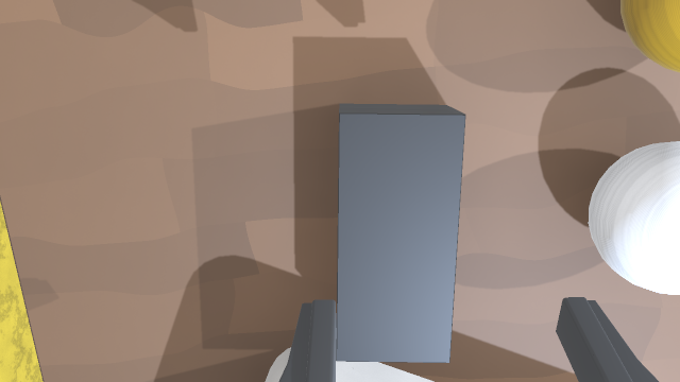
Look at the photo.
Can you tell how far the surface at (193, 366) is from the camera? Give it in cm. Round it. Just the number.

30

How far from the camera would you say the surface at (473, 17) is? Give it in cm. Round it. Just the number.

26

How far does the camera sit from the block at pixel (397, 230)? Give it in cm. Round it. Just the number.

24

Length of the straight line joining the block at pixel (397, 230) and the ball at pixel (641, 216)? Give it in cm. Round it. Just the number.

10

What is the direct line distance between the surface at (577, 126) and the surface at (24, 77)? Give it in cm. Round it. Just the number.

26

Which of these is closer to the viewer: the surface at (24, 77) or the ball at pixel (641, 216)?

ball at pixel (641, 216)

